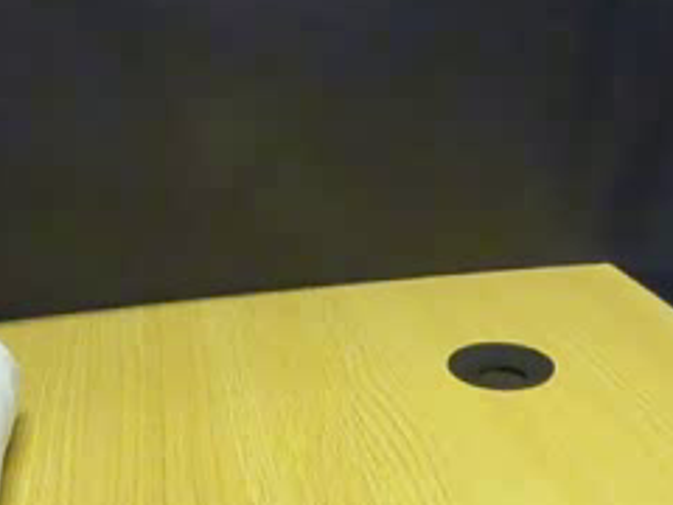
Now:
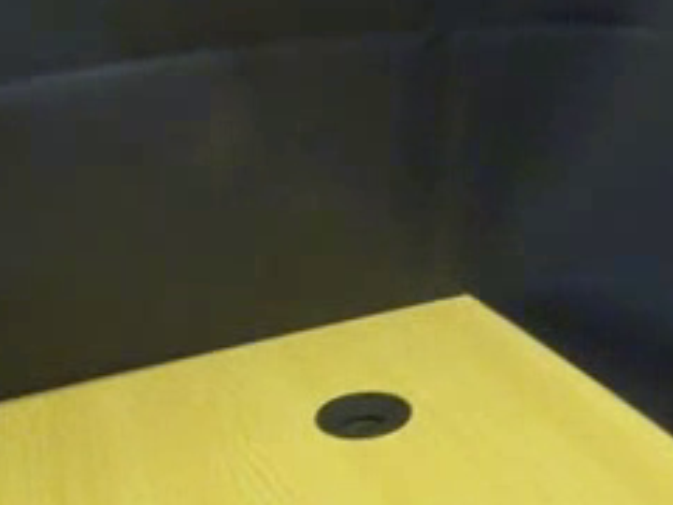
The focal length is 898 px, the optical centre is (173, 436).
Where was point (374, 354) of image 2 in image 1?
[511, 308]
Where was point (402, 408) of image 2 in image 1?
[543, 363]
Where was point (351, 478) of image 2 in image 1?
[487, 427]
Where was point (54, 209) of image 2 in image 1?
[189, 105]
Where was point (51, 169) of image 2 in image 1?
[193, 61]
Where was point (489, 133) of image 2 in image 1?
[656, 91]
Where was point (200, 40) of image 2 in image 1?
out of view
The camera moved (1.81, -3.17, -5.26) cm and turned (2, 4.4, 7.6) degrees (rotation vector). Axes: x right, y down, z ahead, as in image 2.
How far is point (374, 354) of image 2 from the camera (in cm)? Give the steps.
Match in image 1: (511, 308)
Lens distortion: too large to triangulate
Depth by eye ≈ 57.6 cm
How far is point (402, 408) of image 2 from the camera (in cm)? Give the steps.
Match in image 1: (543, 363)
Lens distortion: too large to triangulate
Depth by eye ≈ 50.5 cm
